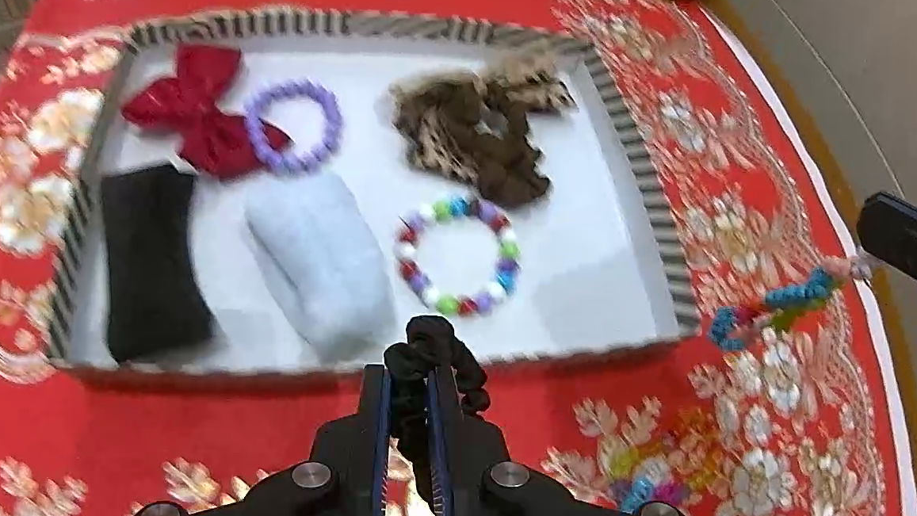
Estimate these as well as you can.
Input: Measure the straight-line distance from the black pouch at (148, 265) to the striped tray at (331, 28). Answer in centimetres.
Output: 19.5
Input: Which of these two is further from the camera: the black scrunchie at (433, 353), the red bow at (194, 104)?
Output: red bow
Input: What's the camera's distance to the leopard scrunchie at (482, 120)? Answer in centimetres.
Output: 28.7
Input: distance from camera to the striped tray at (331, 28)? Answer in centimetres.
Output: 29.6
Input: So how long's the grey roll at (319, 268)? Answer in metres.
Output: 0.092
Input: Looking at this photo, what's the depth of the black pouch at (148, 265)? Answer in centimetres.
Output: 20.3
